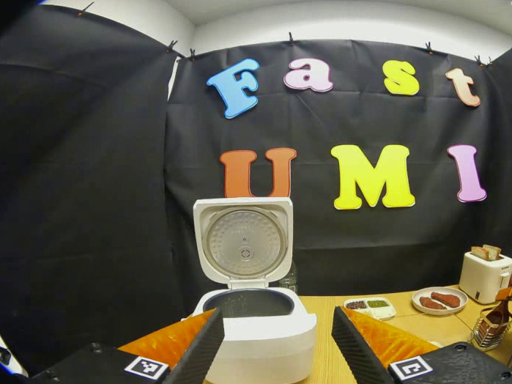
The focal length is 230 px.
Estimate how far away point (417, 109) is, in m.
0.821
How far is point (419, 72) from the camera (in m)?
0.803
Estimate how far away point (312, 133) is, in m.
0.901
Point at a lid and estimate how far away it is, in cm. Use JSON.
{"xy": [245, 223], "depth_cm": 51.5}
